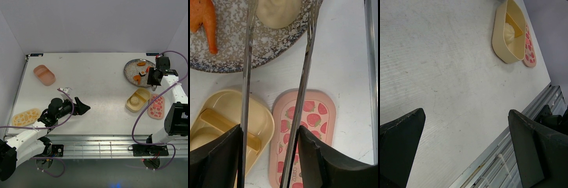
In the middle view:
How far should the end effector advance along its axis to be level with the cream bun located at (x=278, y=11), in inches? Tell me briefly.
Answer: About 5.5 inches.
